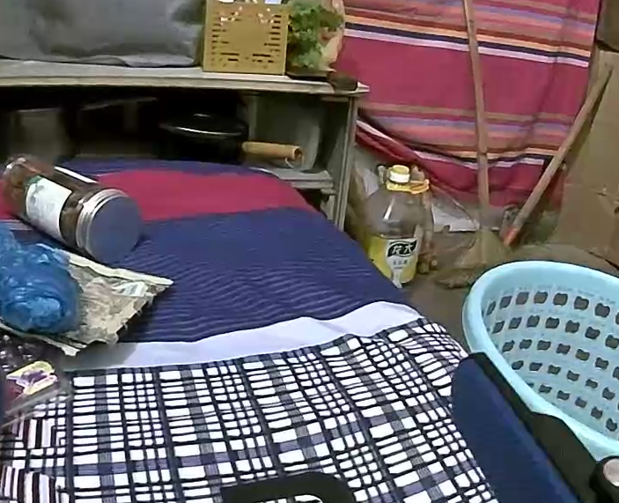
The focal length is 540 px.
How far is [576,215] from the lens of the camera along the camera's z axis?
1.759 metres

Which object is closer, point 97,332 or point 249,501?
point 249,501

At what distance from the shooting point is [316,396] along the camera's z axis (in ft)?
0.979

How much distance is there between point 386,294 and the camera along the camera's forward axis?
0.412m

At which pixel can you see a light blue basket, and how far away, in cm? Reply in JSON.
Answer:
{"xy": [605, 363], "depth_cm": 46.5}

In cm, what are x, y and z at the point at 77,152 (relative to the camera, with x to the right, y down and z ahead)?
(-47.1, -19.9, 102.4)

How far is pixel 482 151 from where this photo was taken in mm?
1529

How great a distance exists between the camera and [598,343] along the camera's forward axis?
0.466 metres

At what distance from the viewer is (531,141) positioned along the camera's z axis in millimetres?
1619

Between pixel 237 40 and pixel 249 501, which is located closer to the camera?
pixel 249 501

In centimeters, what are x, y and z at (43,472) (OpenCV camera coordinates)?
(-12.2, 10.9, 22.1)

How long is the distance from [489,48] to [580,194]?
637 mm

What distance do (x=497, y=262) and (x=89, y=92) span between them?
120.9 centimetres

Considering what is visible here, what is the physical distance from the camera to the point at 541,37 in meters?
1.473

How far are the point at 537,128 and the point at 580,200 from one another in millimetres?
335

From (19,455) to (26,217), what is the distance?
0.862 ft

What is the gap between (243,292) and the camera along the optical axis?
1.269 ft

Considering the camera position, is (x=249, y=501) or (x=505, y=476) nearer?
(x=505, y=476)
